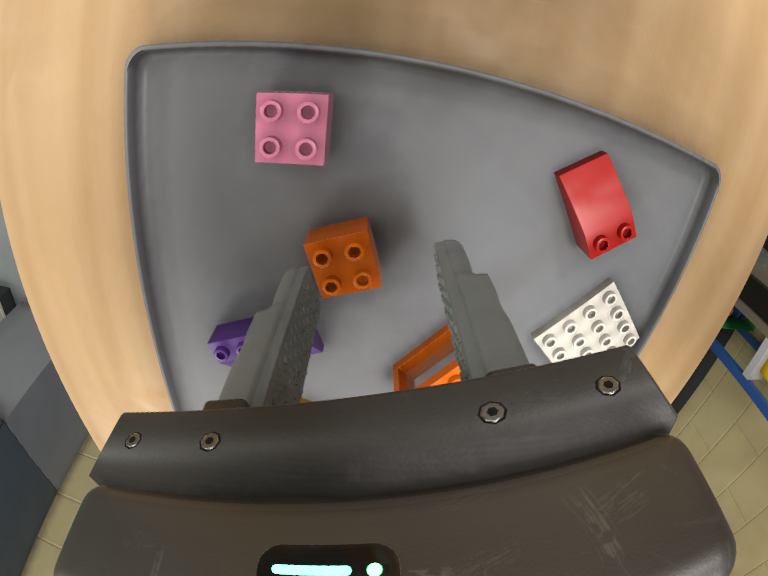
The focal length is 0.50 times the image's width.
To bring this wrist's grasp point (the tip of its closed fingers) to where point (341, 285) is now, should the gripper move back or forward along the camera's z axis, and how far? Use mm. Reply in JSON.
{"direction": "forward", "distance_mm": 38}

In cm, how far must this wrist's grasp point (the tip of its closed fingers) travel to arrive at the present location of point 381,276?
6.0

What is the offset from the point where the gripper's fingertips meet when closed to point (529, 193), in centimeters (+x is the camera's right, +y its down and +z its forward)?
(8.0, -4.4, 3.5)

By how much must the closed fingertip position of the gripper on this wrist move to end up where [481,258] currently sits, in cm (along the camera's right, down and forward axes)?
(5.8, -1.1, 5.5)

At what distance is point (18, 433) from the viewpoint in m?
0.833

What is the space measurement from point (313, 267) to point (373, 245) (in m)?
0.032

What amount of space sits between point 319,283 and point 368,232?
0.036 metres

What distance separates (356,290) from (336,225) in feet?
0.114

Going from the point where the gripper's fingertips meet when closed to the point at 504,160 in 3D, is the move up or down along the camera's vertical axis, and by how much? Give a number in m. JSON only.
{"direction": "up", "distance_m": 0.059}

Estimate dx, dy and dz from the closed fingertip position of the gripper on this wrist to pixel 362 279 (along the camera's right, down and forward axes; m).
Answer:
(-0.007, 0.001, 0.038)

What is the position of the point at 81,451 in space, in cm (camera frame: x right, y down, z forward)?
(-132.4, 71.5, 120.6)

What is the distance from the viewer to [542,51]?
0.499 feet

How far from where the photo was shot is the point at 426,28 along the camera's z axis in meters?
0.149

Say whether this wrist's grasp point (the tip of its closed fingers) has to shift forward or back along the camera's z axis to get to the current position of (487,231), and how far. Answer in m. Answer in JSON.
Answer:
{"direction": "forward", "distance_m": 0.046}

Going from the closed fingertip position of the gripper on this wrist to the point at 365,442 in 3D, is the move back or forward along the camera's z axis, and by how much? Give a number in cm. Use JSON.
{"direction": "back", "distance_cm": 9.5}

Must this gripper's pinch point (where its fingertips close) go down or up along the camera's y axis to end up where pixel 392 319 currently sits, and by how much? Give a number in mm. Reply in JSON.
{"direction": "down", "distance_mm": 24}

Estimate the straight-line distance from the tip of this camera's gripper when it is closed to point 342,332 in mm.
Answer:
89

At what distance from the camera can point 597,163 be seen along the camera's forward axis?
0.170 m

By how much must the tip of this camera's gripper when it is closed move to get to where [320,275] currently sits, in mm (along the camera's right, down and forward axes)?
(-28, -1, 37)

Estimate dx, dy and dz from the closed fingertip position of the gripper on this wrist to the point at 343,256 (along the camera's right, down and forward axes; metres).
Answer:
(-0.016, -0.010, 0.032)
